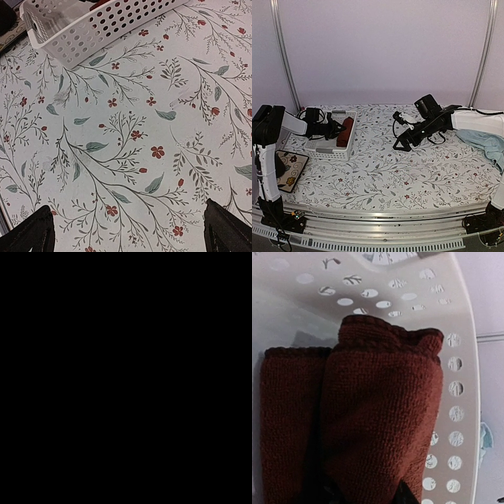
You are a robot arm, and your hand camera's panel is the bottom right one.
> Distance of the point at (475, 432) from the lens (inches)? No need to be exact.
~4in
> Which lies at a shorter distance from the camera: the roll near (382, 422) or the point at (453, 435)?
The roll near (382, 422)
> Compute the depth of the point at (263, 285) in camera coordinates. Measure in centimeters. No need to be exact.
~9cm
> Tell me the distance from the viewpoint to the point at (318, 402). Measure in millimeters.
~85mm
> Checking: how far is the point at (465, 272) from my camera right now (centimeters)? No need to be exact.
~39cm
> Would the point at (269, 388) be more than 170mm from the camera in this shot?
No
